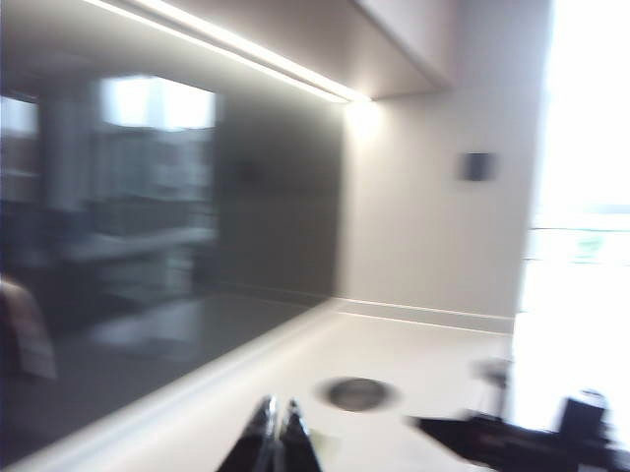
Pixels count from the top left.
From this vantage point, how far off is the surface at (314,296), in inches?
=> 54.6
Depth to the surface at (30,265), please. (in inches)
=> 25.1
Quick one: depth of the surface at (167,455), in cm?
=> 76.4
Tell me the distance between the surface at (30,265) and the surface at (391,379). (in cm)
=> 76.3
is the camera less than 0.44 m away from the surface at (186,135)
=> No
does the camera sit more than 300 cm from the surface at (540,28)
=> No
